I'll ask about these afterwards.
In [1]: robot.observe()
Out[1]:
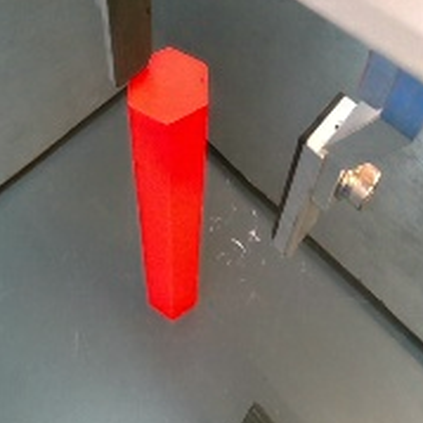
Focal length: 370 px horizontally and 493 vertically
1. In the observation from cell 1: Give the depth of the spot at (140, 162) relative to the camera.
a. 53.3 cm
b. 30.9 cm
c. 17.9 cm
c
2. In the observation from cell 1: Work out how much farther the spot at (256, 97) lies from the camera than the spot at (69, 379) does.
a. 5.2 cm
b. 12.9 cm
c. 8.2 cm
c
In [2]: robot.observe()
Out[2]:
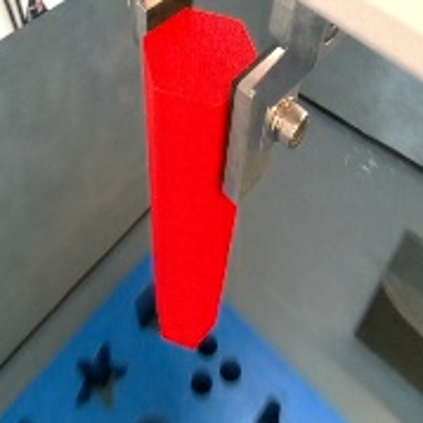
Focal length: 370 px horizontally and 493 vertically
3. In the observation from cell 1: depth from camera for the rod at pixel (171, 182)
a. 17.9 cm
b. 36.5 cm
a
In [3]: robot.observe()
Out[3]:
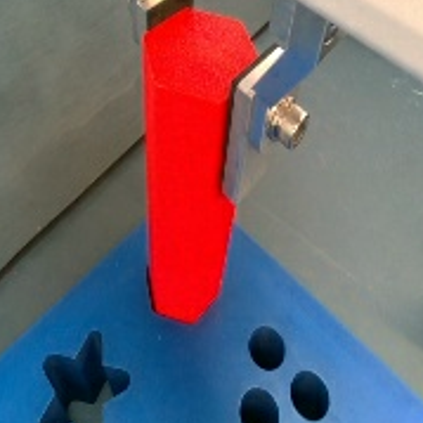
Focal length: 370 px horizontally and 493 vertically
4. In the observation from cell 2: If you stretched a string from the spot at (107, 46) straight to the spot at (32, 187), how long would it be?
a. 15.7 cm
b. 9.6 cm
a
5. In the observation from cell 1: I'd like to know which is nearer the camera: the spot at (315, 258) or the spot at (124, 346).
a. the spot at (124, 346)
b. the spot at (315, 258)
a
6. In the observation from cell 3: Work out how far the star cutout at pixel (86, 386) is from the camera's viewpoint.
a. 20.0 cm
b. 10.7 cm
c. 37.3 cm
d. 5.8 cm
a
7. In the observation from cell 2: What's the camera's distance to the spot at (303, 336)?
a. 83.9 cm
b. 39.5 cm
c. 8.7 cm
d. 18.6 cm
b
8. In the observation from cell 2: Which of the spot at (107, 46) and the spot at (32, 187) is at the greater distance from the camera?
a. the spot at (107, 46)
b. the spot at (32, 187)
a
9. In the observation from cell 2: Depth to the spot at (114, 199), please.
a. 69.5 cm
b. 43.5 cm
b
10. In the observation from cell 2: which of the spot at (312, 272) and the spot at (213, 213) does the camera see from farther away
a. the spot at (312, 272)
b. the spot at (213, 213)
a
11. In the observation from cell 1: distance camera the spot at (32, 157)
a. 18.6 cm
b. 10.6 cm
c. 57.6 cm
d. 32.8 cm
d
